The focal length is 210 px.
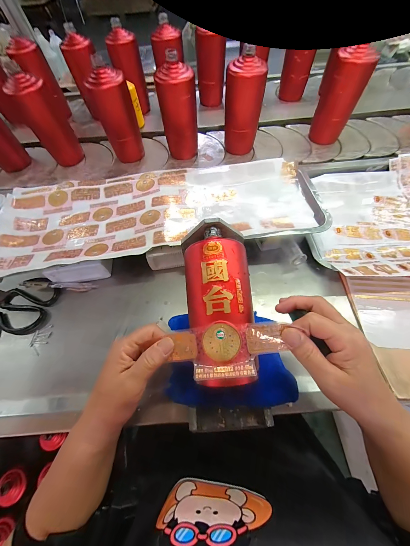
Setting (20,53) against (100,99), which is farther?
(20,53)

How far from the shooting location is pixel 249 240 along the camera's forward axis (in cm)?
44.1

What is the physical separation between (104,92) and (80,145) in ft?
0.646

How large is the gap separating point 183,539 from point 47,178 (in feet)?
2.335

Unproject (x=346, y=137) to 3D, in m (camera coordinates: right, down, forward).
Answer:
(0.373, -0.358, 0.559)

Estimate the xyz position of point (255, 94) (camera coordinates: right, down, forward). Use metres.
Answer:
(0.105, -0.376, 0.444)

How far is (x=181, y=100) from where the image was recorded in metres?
0.442

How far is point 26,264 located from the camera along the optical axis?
0.371 metres

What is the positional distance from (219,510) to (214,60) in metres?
0.918

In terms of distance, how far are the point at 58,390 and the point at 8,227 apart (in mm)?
318

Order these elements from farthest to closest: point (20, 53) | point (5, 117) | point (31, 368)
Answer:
point (5, 117), point (20, 53), point (31, 368)

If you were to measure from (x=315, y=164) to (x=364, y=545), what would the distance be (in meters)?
0.606

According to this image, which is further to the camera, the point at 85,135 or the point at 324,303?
the point at 85,135

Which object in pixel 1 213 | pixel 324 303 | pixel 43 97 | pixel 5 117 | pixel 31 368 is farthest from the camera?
pixel 5 117

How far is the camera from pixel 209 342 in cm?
22.7

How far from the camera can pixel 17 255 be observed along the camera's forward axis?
1.234ft

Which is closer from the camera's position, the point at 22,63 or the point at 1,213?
the point at 1,213

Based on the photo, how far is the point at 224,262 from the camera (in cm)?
24.8

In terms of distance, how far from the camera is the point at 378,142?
0.541 meters

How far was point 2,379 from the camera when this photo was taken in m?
0.333

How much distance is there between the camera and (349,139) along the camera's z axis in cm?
55.3

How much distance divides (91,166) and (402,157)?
75.7 centimetres

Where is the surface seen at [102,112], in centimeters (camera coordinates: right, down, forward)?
(-22.1, -34.5, 45.5)
